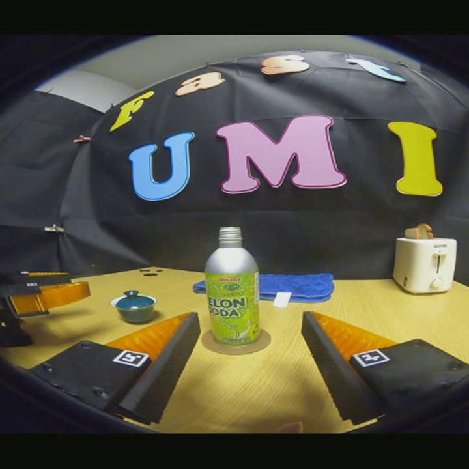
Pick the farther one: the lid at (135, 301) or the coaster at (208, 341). lid
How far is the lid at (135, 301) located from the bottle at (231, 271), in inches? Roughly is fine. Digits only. 9
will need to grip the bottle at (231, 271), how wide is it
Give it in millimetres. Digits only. 63
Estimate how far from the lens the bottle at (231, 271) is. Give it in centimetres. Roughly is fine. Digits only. 22
